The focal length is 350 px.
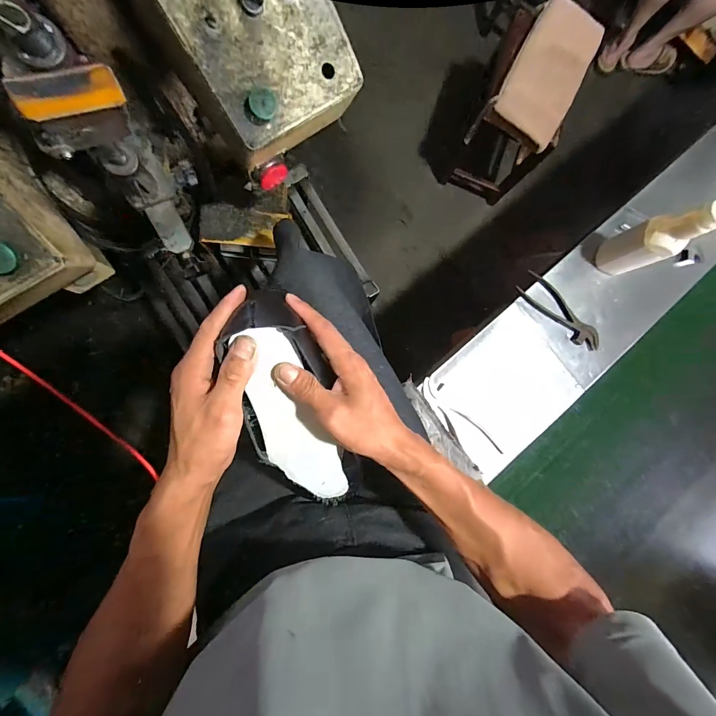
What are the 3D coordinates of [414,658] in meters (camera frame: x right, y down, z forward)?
(0.043, 0.221, 0.258)

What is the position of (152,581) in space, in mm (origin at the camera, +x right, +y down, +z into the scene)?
(-172, 188, 301)

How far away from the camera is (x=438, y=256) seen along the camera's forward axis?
1393mm

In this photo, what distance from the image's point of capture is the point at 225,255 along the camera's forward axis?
1051 millimetres

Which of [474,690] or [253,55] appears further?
[253,55]

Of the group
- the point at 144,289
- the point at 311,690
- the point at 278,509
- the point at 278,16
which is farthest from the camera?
the point at 144,289

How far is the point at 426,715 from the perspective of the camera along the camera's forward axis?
0.724 ft

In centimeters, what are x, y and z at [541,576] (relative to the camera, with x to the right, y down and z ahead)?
(16.5, 19.5, 31.0)

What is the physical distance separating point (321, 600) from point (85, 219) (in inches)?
45.88

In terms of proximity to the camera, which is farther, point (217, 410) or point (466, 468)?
point (466, 468)

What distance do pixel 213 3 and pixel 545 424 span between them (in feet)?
2.786

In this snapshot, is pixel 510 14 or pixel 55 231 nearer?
pixel 55 231

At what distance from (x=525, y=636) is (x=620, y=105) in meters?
2.450

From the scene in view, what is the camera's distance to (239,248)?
3.475ft

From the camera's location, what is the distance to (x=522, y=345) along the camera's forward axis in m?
0.661

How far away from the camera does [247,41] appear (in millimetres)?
515

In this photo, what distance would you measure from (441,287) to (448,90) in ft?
2.588

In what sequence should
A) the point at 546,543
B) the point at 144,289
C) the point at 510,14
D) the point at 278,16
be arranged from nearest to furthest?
1. the point at 546,543
2. the point at 278,16
3. the point at 144,289
4. the point at 510,14

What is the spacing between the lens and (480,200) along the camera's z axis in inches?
57.11

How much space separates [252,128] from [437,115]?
1216 millimetres

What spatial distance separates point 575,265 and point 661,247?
13.8cm

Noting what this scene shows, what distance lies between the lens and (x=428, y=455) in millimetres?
318

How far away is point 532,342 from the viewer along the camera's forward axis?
66.3 cm
